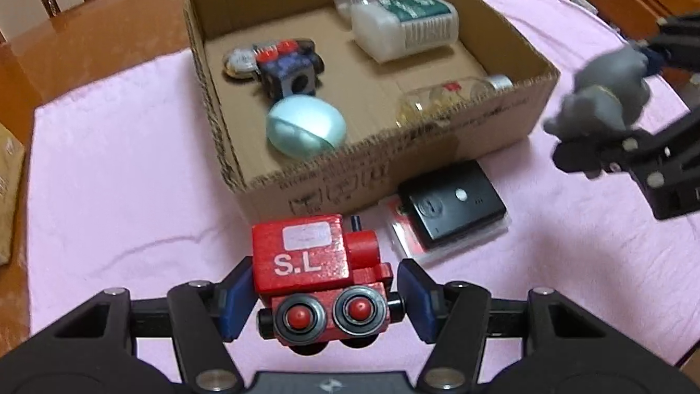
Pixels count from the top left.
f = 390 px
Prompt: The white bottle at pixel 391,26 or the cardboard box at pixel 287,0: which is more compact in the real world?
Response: white bottle

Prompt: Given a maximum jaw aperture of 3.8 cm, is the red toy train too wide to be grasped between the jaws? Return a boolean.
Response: true

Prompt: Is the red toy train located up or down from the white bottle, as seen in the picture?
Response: down

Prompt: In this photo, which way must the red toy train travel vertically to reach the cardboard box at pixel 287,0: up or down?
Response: up

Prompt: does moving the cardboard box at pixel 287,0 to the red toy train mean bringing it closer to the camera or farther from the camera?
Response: closer

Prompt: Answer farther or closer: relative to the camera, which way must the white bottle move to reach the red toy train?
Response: closer

